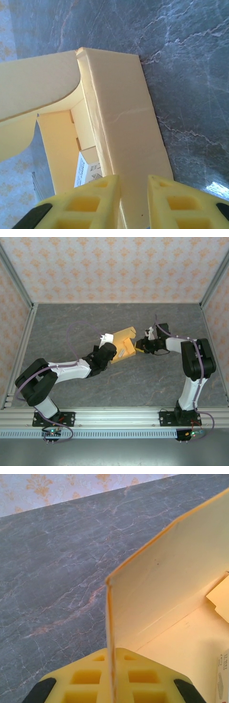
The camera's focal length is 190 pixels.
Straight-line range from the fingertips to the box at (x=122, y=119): three centimetres.
